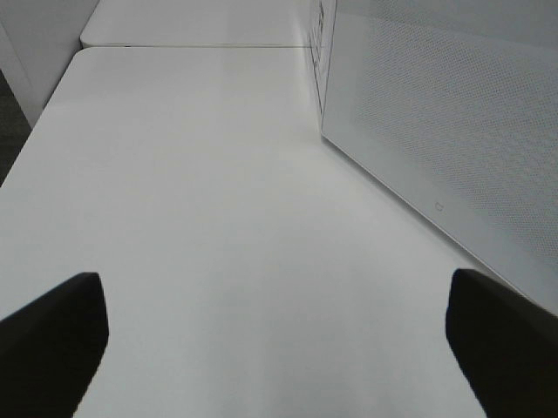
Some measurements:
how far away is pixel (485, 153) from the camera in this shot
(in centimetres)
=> 34.3 centimetres
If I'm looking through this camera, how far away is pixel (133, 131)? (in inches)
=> 21.5 inches
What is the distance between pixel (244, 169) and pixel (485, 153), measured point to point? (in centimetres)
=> 25.5 centimetres
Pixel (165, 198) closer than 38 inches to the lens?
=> yes
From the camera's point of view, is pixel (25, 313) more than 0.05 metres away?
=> yes
